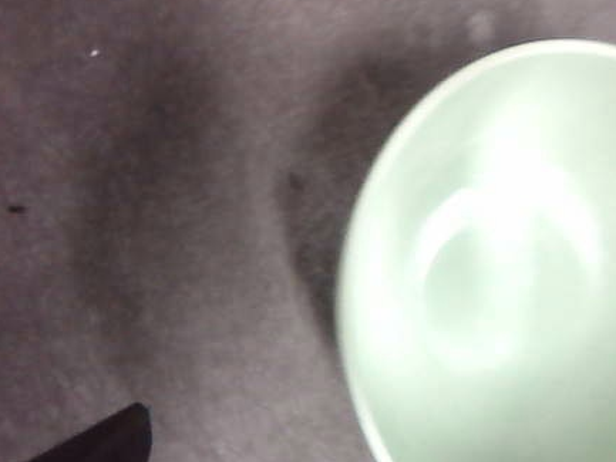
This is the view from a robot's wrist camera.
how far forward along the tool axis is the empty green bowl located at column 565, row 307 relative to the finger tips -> 8.9 cm
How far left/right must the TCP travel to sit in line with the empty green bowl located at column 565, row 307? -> 5.6 cm to the right
